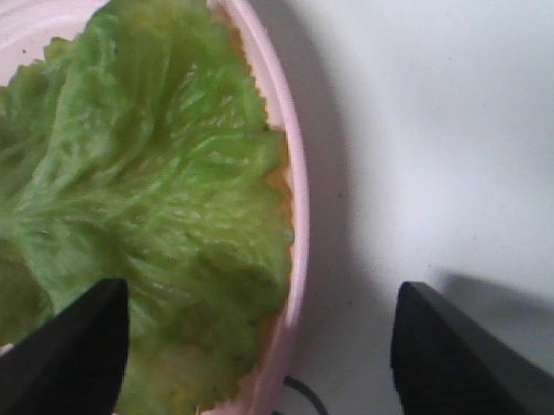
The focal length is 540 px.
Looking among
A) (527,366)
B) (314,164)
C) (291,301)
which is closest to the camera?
(527,366)

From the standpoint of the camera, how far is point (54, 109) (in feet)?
0.544

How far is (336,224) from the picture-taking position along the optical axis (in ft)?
0.498

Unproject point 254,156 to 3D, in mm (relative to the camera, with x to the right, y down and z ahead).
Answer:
(-6, -13, 142)

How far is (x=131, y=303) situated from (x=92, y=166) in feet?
0.134

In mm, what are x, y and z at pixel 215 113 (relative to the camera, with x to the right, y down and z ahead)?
(-17, -26, 150)

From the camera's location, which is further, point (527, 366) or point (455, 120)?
point (455, 120)

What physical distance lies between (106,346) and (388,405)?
0.076 m

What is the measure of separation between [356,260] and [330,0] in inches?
3.00

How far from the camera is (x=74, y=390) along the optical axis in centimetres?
8.9

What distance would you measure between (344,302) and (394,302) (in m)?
0.013

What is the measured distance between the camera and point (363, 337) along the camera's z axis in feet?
0.480

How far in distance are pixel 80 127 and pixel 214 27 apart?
47 millimetres

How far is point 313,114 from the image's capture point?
0.158m

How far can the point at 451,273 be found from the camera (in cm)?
14.0

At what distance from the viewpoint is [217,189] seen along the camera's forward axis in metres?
0.142

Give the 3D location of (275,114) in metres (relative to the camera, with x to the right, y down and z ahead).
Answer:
(0.000, -0.025, 0.146)

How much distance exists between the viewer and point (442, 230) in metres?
0.142

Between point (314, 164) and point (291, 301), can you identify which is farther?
point (314, 164)

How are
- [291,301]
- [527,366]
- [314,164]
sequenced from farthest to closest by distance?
[314,164] > [291,301] > [527,366]

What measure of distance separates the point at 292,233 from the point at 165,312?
3.9 centimetres

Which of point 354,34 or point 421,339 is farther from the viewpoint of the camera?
point 354,34

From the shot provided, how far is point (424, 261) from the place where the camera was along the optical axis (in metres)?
0.142
